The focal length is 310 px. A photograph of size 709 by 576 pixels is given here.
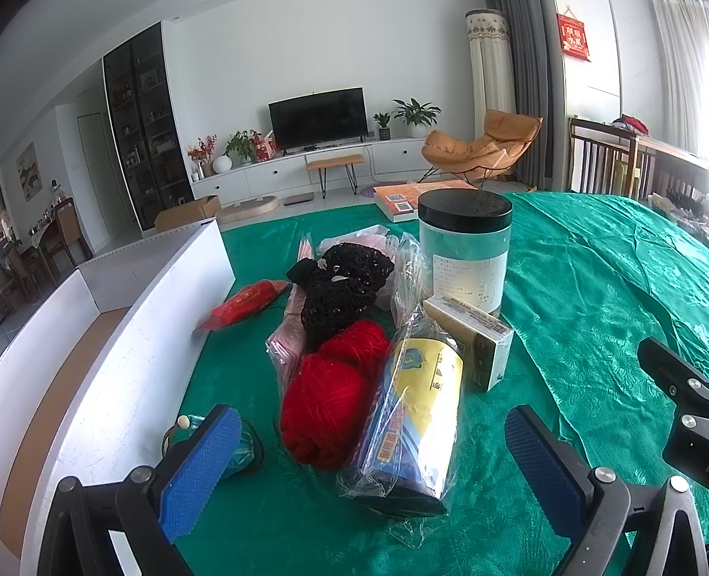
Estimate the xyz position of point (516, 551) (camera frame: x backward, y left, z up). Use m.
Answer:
(-0.129, -0.104, -0.169)

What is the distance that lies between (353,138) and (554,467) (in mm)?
3415

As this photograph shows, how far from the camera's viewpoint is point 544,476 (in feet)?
0.224

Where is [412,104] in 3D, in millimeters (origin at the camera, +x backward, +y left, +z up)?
(-2855, -564, 1936)

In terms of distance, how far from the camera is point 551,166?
2412mm

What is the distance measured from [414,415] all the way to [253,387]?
191 mm

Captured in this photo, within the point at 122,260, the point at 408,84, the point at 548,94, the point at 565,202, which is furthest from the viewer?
the point at 408,84

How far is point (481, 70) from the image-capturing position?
95.39 inches

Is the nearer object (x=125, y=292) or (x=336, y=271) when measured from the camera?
(x=336, y=271)

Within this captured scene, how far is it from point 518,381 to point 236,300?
0.330 metres

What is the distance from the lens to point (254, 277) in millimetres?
492

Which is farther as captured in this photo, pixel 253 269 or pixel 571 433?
pixel 253 269

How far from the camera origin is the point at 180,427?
0.651ft

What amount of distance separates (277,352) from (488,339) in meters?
0.178

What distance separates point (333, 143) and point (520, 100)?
1978mm

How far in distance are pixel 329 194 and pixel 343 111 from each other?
922 mm

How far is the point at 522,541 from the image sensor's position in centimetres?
13.5

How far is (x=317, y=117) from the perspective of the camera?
2906 millimetres

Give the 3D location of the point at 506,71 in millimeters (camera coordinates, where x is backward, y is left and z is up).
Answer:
(-2304, -1443, 2206)

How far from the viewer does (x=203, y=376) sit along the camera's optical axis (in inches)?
12.61

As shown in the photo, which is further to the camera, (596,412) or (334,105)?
(334,105)

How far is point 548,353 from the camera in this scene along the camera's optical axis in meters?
0.275

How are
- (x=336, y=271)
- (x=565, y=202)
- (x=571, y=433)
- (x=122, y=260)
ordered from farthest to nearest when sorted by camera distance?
(x=565, y=202)
(x=122, y=260)
(x=336, y=271)
(x=571, y=433)
